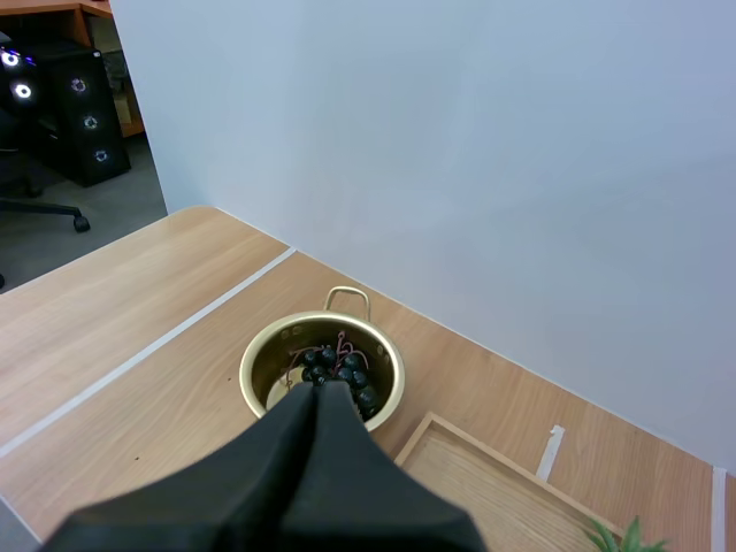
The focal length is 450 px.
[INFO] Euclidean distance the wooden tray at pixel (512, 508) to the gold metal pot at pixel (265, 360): 292mm
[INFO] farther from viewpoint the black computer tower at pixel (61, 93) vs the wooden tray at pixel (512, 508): the black computer tower
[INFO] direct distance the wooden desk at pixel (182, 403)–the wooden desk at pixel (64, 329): 198mm
